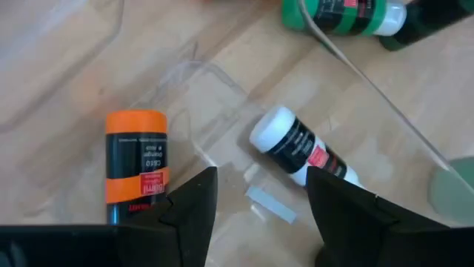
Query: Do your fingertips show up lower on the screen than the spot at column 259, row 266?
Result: no
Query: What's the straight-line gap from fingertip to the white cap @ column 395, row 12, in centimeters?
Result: 18.8 cm
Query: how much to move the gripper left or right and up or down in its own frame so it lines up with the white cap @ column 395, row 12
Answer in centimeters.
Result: 11.8 cm right, 8.1 cm up
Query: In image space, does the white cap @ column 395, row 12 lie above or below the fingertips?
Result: above
